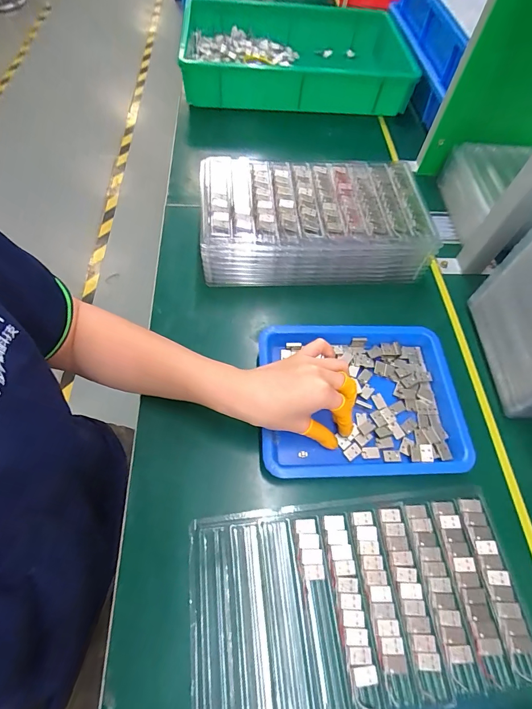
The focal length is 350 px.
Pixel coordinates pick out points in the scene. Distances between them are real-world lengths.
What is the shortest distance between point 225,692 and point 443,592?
0.201 metres

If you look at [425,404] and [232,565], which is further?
[425,404]

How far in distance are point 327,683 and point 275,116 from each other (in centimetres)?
85.0

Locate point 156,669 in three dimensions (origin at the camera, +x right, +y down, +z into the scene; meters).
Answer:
(-0.090, 0.259, 0.282)

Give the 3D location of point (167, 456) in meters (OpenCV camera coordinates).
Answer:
(-0.103, 0.107, 0.366)

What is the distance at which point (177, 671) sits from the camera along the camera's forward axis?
0.930 feet

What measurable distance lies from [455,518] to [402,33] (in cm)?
92.6

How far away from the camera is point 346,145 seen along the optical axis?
2.420 feet

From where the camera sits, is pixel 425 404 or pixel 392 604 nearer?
pixel 392 604

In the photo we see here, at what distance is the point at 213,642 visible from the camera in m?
0.287

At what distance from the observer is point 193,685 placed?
27.1 centimetres

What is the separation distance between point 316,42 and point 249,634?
1.070 m

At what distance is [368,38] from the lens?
800 millimetres

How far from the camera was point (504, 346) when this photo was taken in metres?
0.429

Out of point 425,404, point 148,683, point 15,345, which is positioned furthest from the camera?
point 425,404

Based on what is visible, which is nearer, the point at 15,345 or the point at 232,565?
the point at 15,345

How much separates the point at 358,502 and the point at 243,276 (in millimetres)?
302

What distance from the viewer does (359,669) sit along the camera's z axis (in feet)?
0.909

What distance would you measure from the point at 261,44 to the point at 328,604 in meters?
1.075

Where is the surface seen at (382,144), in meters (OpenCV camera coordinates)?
(0.239, -0.431, 0.735)

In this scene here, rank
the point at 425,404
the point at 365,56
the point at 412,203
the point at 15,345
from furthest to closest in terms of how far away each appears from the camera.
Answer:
the point at 365,56 > the point at 412,203 > the point at 425,404 > the point at 15,345

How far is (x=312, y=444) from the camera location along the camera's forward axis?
0.367 meters

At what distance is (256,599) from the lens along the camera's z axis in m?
0.304
